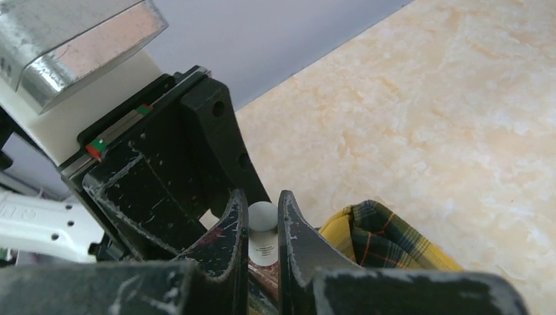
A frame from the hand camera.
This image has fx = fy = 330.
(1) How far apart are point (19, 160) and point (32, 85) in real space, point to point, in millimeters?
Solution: roughly 644 mm
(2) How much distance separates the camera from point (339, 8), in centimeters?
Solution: roughly 65.8 cm
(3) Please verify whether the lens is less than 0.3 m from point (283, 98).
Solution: nope
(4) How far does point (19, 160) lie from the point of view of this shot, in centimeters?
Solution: roughly 59.3 cm
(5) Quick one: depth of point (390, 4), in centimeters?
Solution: roughly 69.5 cm
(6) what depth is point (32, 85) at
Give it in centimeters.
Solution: roughly 8.8 cm
